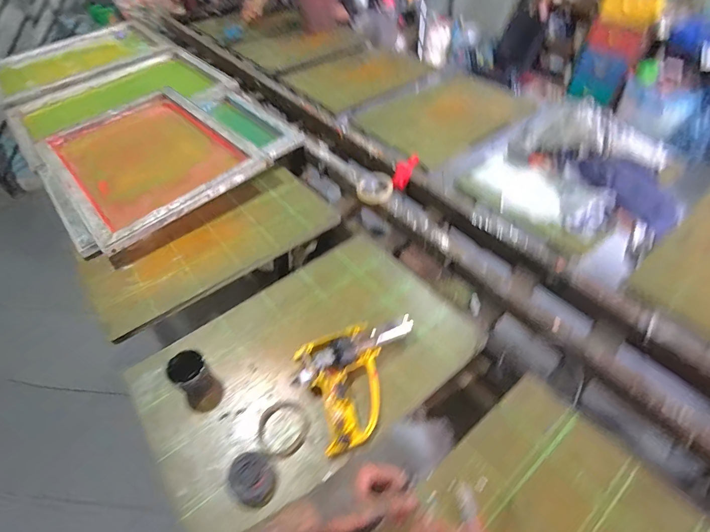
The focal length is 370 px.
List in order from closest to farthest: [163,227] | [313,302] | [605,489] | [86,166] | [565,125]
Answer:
[605,489] → [313,302] → [163,227] → [565,125] → [86,166]

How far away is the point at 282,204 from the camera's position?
1039mm

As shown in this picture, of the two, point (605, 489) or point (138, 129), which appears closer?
point (605, 489)

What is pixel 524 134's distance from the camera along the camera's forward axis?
3.665 feet

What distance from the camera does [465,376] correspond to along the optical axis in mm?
1394

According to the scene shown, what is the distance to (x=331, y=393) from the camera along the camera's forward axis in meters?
0.645

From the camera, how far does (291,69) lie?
180.1 cm

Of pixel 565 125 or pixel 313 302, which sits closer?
pixel 313 302

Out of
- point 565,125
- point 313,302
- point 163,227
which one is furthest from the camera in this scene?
point 565,125

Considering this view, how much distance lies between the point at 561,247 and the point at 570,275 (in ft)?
0.452

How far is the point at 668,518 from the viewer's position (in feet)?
1.783

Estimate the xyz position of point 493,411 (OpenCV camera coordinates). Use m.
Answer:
(0.243, 0.255, 0.641)

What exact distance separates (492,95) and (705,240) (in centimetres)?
74.8

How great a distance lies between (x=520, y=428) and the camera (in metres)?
0.616

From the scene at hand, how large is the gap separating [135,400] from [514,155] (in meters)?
1.189

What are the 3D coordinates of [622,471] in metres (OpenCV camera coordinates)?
(0.418, 0.321, 0.571)

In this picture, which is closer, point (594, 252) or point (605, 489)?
point (605, 489)

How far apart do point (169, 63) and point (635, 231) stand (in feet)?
5.855

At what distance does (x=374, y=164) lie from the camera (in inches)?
44.30

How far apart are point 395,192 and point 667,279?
0.698 metres

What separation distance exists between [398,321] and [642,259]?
2.157 ft

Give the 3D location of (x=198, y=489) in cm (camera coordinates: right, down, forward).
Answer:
(-24.6, 35.1, 57.6)

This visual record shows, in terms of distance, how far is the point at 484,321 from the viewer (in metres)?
0.795
